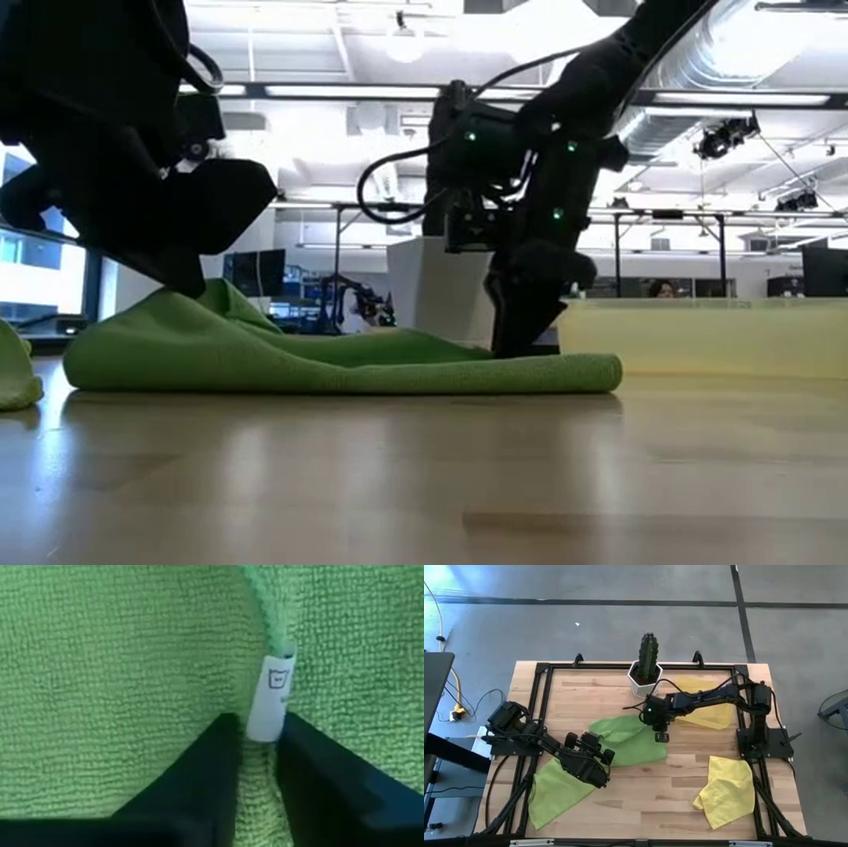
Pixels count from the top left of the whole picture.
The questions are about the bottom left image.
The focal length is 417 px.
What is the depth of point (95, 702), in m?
0.099
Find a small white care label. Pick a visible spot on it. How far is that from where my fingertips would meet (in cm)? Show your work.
Where the fingertips would meet: pixel (256, 731), depth ≈ 10.9 cm
Small white care label: pixel (275, 695), depth ≈ 9.3 cm
Forward = object depth - fingertip depth = 9.3 - 10.9 = -1.6 cm
Right of the fingertips ≈ 0.3 cm
Down from the fingertips ≈ -1.1 cm
Distance = sqrt(forward^2 + right^2 + down^2) = sqrt((-1.6)^2 + 0.3^2 + (-1.1)^2) = 2.0 cm
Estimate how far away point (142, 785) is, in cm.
9.9
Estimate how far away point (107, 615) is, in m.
0.099
